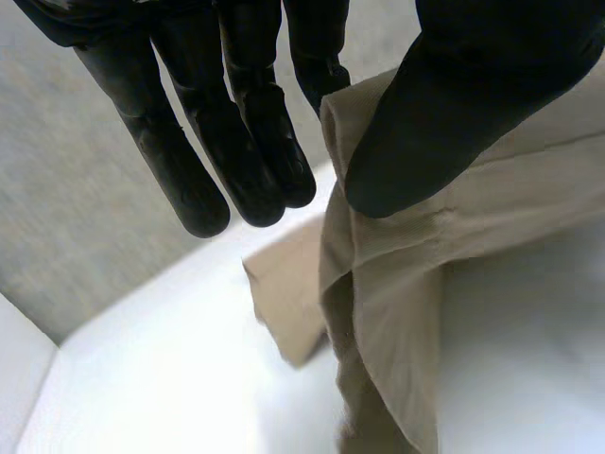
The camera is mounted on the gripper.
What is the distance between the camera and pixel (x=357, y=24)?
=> 83.6cm
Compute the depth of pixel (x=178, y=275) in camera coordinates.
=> 74.5cm
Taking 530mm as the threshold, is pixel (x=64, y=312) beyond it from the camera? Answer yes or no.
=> yes
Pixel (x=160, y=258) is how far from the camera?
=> 79.1cm
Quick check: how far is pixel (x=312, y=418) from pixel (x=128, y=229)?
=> 57.9cm
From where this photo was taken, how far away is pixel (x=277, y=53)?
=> 78.4cm
